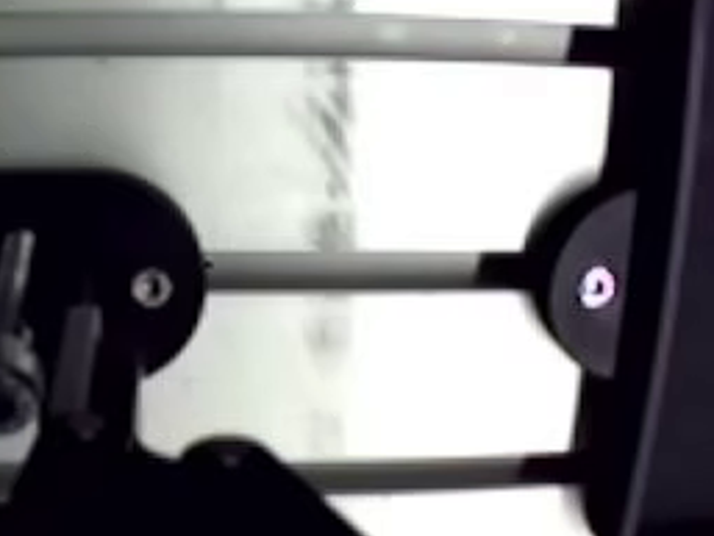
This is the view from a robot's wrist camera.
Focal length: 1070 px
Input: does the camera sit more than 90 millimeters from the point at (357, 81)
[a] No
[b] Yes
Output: [b] Yes
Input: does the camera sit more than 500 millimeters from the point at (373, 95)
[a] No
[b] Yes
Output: [a] No
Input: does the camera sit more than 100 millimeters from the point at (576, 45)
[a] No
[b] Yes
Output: [b] Yes
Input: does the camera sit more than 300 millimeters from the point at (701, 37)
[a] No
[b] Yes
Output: [a] No
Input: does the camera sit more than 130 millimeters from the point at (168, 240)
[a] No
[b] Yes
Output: [b] Yes
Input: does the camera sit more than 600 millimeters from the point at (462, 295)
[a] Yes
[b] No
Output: [b] No
